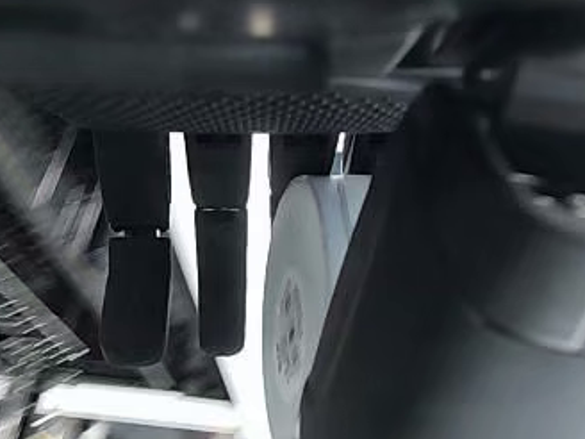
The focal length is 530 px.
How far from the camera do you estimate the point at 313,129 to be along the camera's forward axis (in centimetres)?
8.5

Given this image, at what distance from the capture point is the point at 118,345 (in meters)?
0.14

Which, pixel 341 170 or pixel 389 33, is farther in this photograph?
pixel 341 170

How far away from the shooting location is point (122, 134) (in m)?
0.12

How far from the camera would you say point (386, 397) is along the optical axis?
2.05 inches

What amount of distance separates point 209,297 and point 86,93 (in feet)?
0.32

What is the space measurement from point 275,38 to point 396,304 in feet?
0.09

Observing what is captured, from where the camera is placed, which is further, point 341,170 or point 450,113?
point 341,170

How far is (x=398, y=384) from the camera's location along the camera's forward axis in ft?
0.17

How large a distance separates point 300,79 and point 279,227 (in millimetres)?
81

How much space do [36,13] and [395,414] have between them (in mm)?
48

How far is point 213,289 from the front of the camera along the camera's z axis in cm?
15.8

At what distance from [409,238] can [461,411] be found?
17 millimetres

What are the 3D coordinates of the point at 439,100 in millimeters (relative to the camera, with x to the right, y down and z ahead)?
(13, -10, 50)

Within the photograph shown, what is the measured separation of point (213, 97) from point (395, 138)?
3.0 centimetres

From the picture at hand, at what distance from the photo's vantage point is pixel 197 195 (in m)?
0.15

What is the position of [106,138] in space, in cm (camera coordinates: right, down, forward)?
(-4.4, -1.9, 12.6)

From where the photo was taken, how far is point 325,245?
0.10m

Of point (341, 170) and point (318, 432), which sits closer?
point (318, 432)

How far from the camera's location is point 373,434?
54 millimetres

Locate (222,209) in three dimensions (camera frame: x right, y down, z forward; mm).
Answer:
(-20, -3, 153)
